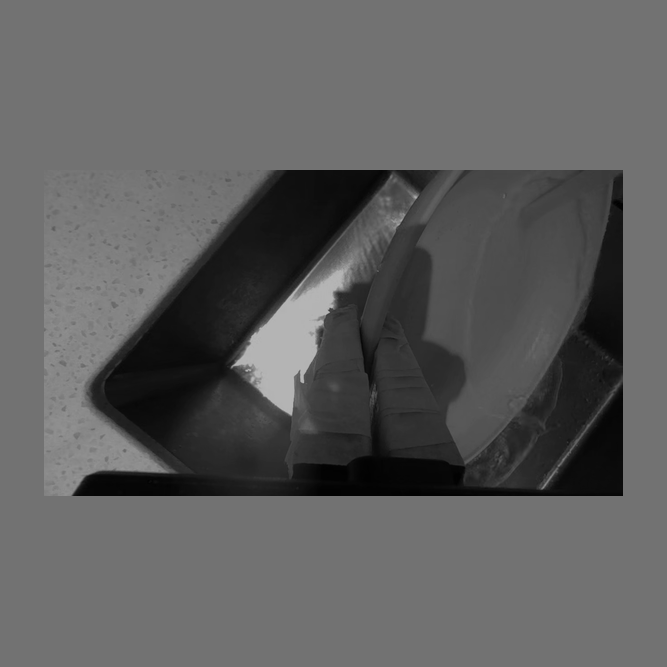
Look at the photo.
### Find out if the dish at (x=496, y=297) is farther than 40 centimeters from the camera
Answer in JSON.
{"result": false}

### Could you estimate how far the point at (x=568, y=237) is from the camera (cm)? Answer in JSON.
{"result_cm": 20.4}

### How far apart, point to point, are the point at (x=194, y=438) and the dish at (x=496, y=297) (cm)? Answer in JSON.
{"result_cm": 26.2}

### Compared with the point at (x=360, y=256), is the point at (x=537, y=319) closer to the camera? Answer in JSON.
{"result": true}

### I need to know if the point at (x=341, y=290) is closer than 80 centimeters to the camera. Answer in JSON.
{"result": true}

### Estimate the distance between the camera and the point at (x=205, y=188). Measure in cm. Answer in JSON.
{"result_cm": 21.4}

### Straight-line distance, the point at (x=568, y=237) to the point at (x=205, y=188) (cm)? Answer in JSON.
{"result_cm": 26.6}

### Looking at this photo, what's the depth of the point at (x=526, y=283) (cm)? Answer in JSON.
{"result_cm": 21.4}

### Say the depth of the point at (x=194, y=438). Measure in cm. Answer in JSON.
{"result_cm": 24.5}

